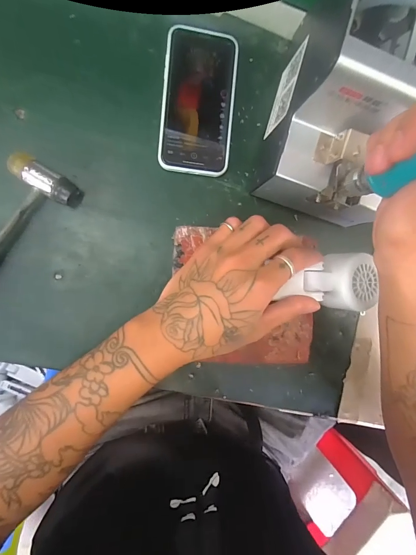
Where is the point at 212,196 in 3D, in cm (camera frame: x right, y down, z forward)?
(0.5, -8.9, 34.6)

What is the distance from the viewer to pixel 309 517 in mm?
1142

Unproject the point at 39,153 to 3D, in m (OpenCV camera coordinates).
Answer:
(-0.169, -0.124, 0.317)

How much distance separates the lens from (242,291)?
0.239m

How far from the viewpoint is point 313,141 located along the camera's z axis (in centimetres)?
28.0

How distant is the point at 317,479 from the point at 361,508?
50.1cm

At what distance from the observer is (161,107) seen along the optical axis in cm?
32.7

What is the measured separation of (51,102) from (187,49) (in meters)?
0.148

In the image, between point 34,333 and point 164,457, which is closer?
point 34,333

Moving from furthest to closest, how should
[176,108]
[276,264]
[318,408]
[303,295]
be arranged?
[318,408] > [176,108] > [303,295] > [276,264]

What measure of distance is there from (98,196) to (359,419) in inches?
15.32

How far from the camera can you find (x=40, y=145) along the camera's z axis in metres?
0.317

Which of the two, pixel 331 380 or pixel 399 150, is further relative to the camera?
pixel 331 380

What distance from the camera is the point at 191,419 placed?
0.472m

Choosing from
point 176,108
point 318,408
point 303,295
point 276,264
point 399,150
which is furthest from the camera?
point 318,408

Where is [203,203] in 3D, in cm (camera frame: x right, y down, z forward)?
(-0.5, -8.0, 34.5)

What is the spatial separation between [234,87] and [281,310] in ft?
0.800

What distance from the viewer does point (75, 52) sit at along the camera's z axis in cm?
32.3

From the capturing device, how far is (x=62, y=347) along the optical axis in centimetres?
32.3

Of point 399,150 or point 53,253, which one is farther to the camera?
point 53,253

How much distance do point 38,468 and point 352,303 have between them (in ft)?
0.990

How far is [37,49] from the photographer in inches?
12.41

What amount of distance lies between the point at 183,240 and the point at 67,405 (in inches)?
6.66
